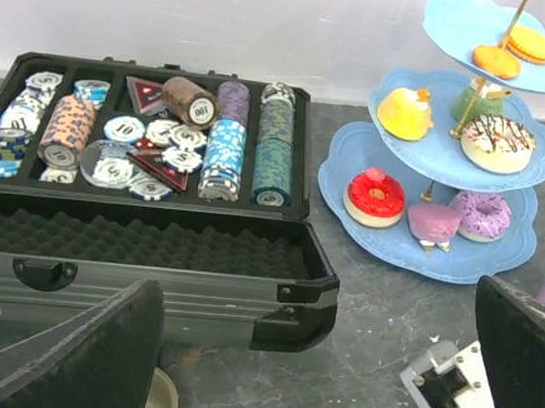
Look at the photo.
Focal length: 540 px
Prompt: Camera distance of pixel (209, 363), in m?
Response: Around 0.474 m

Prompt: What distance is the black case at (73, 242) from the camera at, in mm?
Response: Around 447 mm

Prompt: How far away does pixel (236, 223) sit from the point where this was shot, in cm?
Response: Around 51.2 cm

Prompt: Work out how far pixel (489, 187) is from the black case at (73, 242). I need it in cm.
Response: Around 36.5 cm

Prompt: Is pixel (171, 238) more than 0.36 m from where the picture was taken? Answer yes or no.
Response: Yes

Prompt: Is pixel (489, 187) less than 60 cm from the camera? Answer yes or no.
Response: Yes

